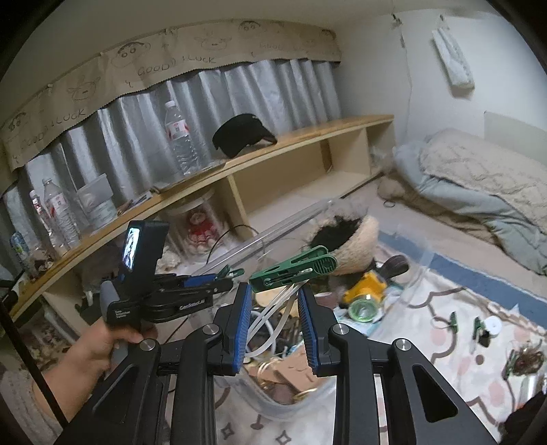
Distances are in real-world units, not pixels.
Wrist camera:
(1) Distance of pixel (x=288, y=222) relative to pixel (x=262, y=262)?
Solution: 0.090 m
(2) Does pixel (x=320, y=131) lie beyond 0.9 m of the camera? True or false?
Solution: False
(3) Compute the norm of the vector from pixel (x=139, y=300) to pixel (x=133, y=280).
Solution: 0.020 m
